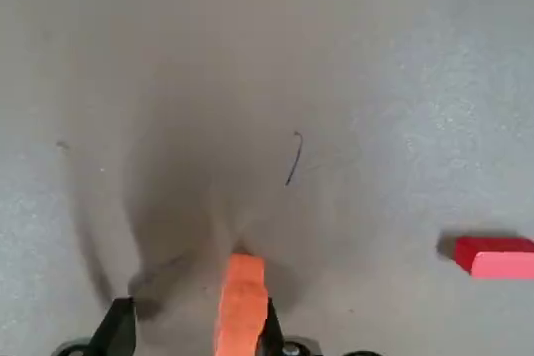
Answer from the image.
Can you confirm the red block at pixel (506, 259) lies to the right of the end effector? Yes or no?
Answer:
Yes.
